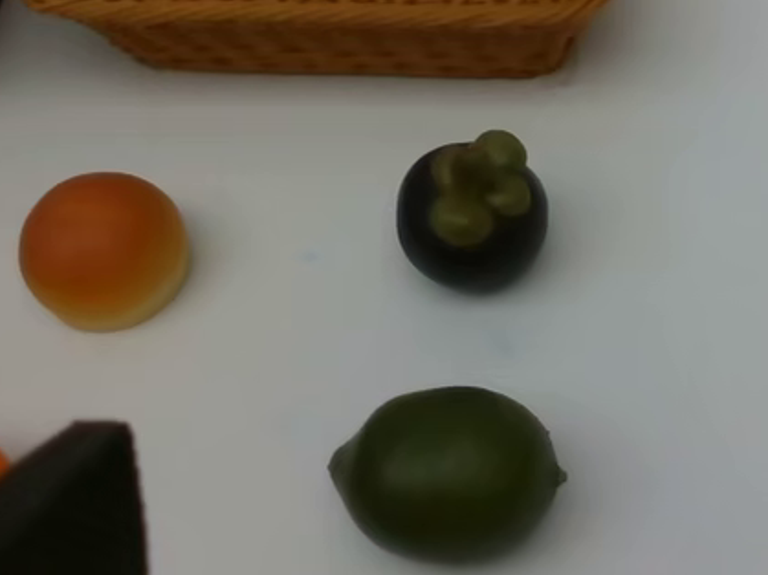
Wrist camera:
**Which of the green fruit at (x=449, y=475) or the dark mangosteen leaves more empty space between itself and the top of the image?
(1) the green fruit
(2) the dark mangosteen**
(1) the green fruit

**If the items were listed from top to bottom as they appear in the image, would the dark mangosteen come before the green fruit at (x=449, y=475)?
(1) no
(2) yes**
(2) yes

